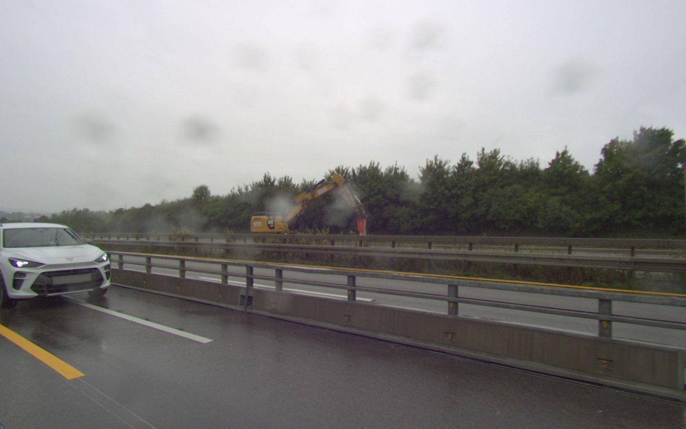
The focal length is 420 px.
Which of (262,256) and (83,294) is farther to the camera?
(262,256)

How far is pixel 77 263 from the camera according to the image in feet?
27.2

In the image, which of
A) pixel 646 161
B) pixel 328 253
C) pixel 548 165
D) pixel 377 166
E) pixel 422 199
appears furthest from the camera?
pixel 377 166

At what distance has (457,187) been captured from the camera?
38394 millimetres

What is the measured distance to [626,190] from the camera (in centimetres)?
3062

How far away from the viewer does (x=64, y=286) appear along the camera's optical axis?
8.02 meters

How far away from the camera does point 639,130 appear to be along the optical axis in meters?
31.1

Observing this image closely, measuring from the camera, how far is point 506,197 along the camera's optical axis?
117 feet

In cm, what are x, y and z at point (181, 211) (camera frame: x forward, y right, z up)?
(6724, -2650, 40)

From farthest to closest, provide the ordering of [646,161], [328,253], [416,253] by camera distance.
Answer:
[646,161]
[328,253]
[416,253]

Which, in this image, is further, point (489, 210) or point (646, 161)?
point (489, 210)

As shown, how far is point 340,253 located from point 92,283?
8526 millimetres

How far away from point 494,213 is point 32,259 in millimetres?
33688

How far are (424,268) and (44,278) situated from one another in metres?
10.1

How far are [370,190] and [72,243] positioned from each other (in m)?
35.4

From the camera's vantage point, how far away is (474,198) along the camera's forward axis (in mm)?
38306

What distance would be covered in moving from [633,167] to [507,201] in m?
8.77

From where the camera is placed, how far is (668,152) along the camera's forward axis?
30.0 metres

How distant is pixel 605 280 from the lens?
1072 centimetres

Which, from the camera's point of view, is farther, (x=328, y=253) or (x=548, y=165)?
(x=548, y=165)

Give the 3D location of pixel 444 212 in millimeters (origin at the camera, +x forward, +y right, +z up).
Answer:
(39321, 9427, 150)

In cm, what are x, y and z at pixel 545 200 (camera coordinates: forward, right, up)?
(3412, 1611, 104)

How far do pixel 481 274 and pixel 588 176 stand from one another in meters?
30.4
